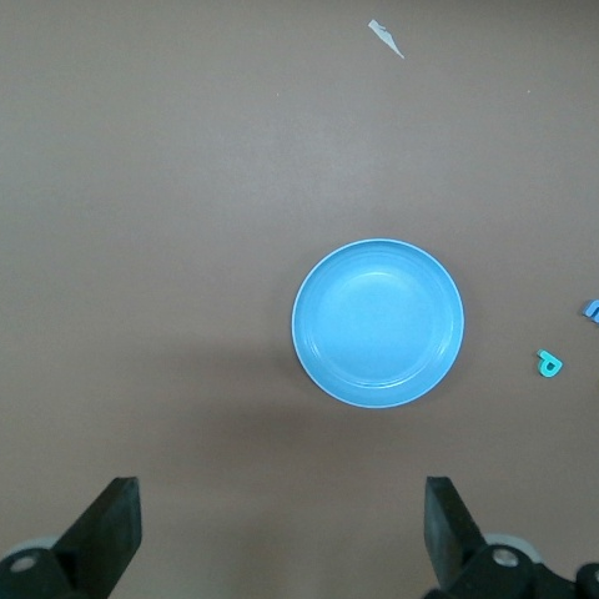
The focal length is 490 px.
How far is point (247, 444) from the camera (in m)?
0.597
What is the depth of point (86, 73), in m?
0.543
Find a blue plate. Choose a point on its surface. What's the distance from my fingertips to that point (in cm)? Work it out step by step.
Where the fingertips would meet: at (284, 487), depth ≈ 16.4 cm
Blue plate: at (378, 308), depth ≈ 57.2 cm
Ahead = object depth - fingertip depth = 57.2 - 16.4 = 40.8 cm
Right of the fingertips ≈ 8.6 cm
Down from the fingertips ≈ -5.8 cm
Distance = sqrt(ahead^2 + right^2 + down^2) = sqrt(40.8^2 + 8.6^2 + (-5.8)^2) = 42.1 cm
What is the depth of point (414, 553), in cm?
61.5
